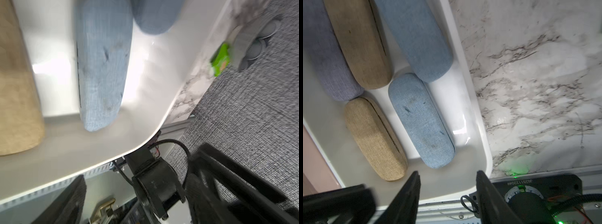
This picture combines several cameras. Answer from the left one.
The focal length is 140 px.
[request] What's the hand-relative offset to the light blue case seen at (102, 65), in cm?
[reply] 3.1 centimetres left, 5.8 centimetres up and 8.1 centimetres forward to reach the light blue case seen at (102, 65).
